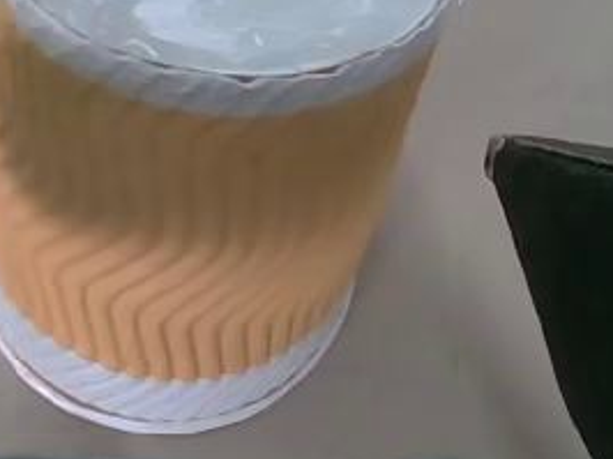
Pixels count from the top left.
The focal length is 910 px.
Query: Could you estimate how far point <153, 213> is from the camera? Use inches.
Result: The depth is 4.3 in.
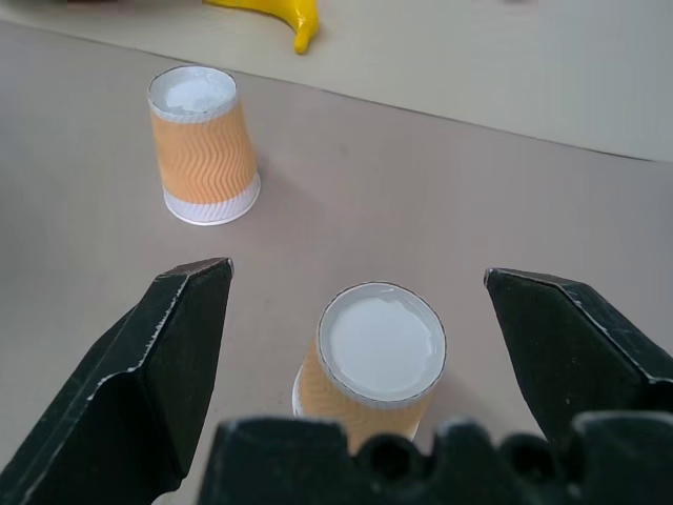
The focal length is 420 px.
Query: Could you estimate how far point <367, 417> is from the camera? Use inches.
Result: The depth is 6.1 in.
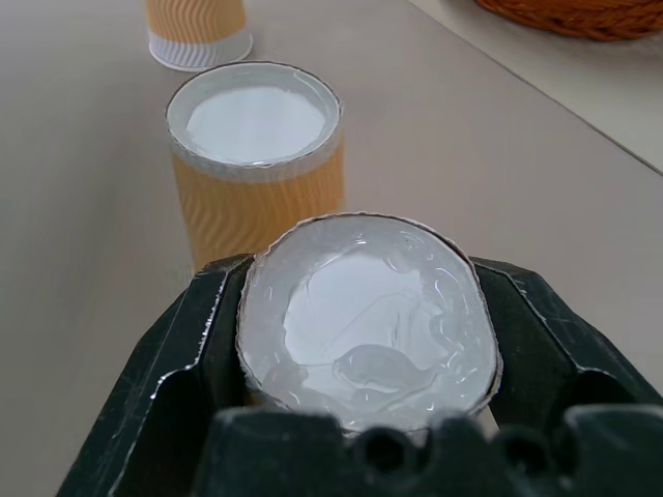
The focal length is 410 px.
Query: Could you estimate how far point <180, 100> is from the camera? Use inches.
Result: The depth is 4.8 in.
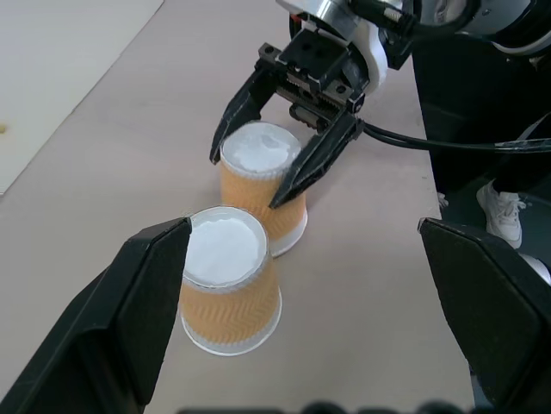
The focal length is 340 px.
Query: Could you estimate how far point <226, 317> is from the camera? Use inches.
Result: The depth is 7.5 in.
